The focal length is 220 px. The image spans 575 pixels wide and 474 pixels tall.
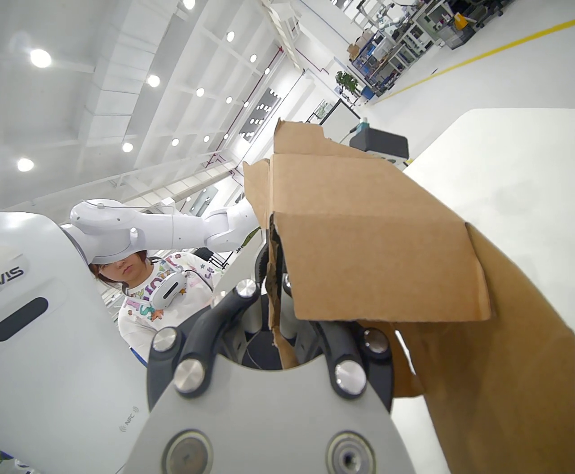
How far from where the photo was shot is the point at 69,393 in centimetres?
26.7

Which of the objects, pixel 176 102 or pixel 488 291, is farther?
pixel 176 102

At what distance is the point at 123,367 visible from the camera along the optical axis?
1.164ft

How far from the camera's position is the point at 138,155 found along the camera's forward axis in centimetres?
446.9

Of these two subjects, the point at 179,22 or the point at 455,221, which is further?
the point at 179,22

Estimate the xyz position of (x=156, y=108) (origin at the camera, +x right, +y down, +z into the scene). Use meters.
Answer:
(-2.579, -2.335, 4.147)

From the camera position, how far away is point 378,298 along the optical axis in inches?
2.79

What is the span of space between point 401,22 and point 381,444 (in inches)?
140.48

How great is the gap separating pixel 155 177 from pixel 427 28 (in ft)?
18.238

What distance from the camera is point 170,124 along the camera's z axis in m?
4.703

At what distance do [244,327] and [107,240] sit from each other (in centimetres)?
51.0

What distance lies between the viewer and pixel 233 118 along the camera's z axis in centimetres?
612.5

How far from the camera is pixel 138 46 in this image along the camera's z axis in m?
3.395

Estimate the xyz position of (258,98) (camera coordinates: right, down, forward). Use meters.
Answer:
(-0.721, -3.494, 5.832)

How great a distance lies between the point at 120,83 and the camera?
11.576 feet

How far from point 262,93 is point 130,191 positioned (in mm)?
4166

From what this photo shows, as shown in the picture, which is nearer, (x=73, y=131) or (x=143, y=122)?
(x=73, y=131)
